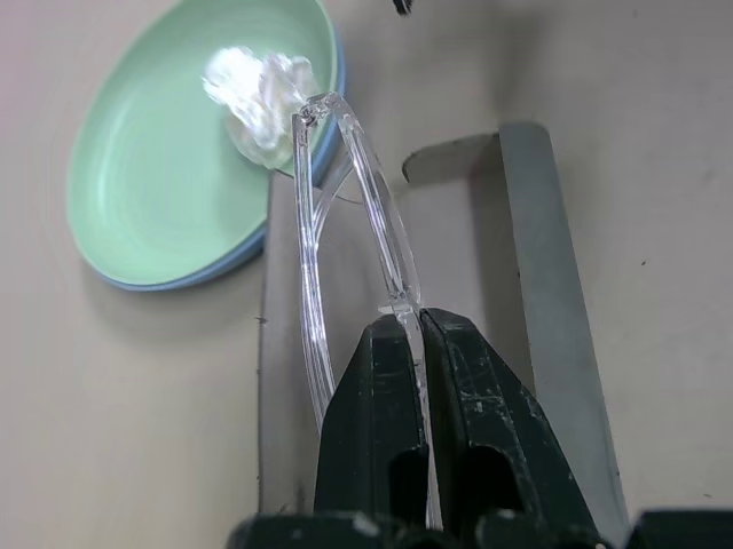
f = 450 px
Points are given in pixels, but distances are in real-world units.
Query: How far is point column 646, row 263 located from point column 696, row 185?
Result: about 3.4 centimeters
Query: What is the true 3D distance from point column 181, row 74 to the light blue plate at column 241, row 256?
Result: about 16.3 centimeters
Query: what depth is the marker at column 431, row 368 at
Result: I can't spot any marker.
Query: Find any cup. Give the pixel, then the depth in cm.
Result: I can't tell, because I don't see any cup.
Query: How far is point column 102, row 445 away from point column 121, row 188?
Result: about 15.4 centimeters
